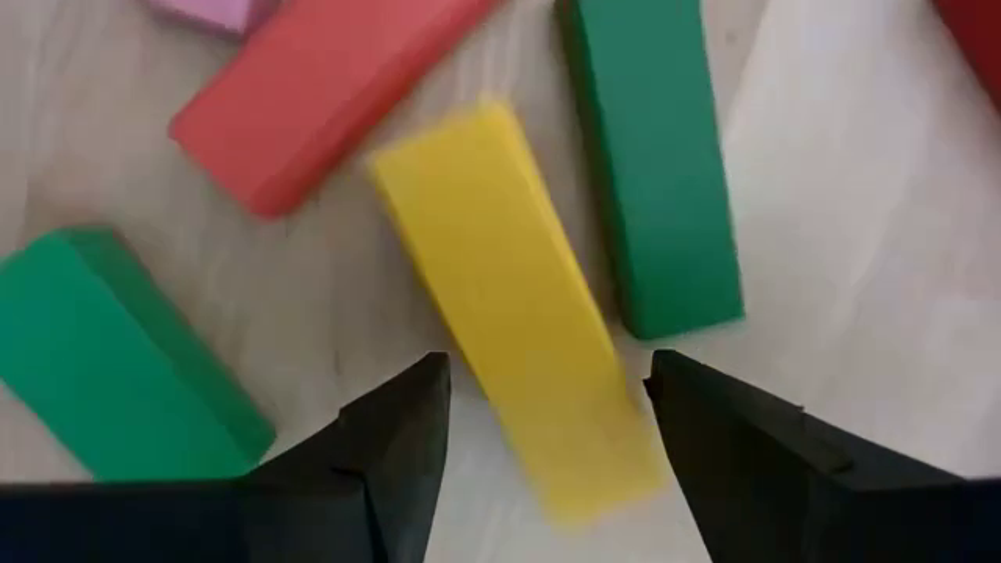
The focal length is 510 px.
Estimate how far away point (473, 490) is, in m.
0.128
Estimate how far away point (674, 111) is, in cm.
9.9
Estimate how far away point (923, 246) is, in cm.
12.5
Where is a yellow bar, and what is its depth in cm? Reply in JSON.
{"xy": [507, 296], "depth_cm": 9.6}
